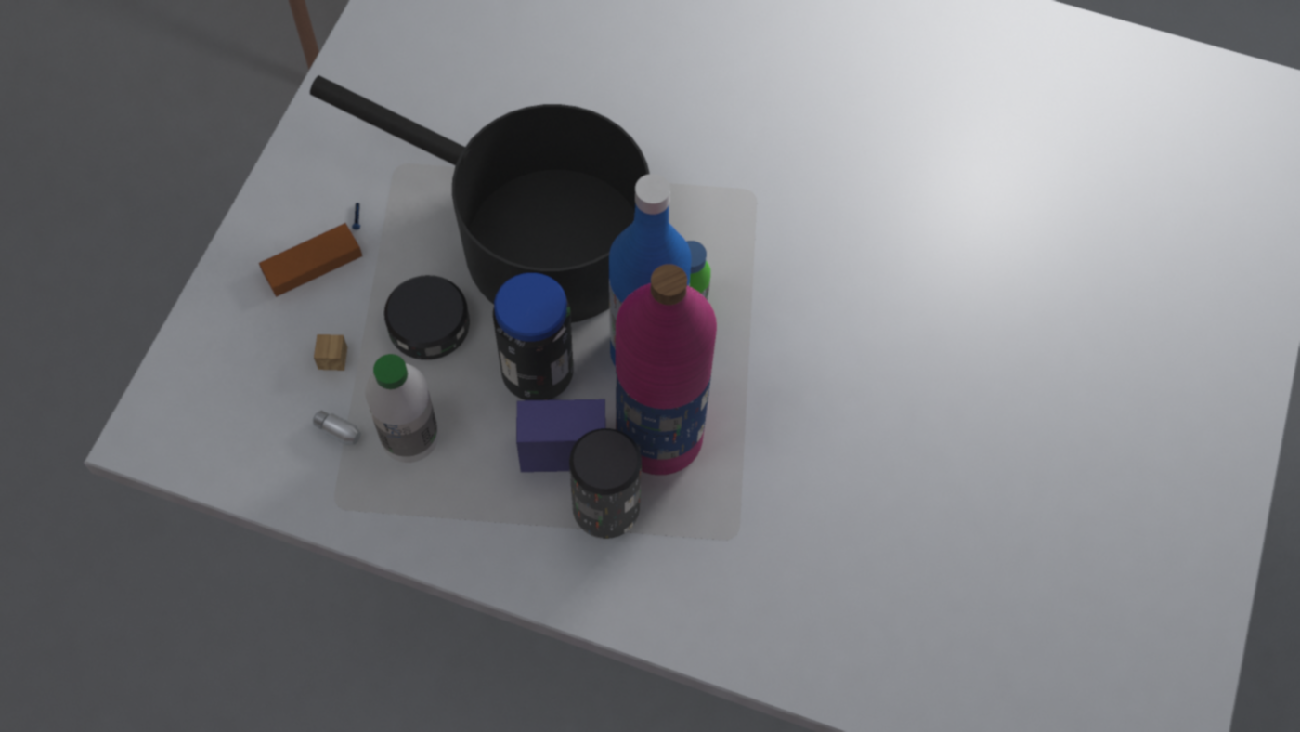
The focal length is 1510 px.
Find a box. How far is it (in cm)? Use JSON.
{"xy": [553, 431], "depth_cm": 143.7}
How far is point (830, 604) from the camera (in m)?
1.443
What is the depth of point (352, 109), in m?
1.531
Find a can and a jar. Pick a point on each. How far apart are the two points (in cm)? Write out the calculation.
Can: pixel (427, 317), depth ≈ 153.5 cm
Jar: pixel (534, 336), depth ≈ 140.8 cm
Offset in the image plane ≈ 12.0 cm
Depth offset = 153.5 - 140.8 = 12.7 cm
Straight-line distance = √(offset in the image plane² + depth offset²) = √(12.0² + 12.7²) = 17.5 cm
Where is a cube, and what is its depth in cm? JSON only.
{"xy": [331, 352], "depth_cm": 152.4}
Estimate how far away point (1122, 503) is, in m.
1.496
